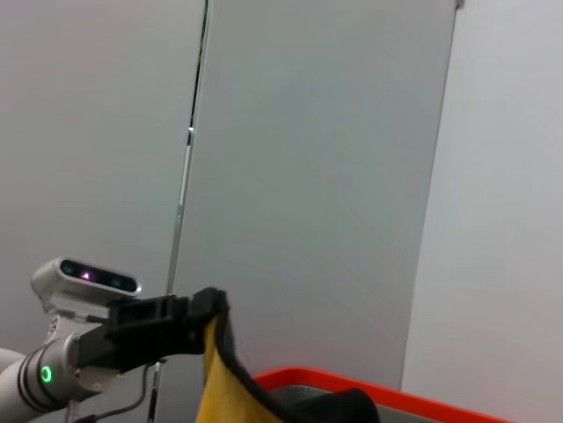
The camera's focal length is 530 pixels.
What distance is the spot at (127, 87) from the camera at (inches)? Return JSON.
=> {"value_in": 27.8}
Determine the distance from the spot at (226, 100) to the spot at (127, 87). I need it in inches. Return JSON.
=> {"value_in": 5.2}
What's the camera depth reading for the spot at (427, 387) (inches)? Return JSON.
=> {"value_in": 32.3}
If I'm looking through this camera, how far away is the spot at (362, 361) (inches)? Return JSON.
=> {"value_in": 33.2}
So how far away from us is the spot at (397, 204) in this picture (inches)? Return JSON.
=> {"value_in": 33.5}
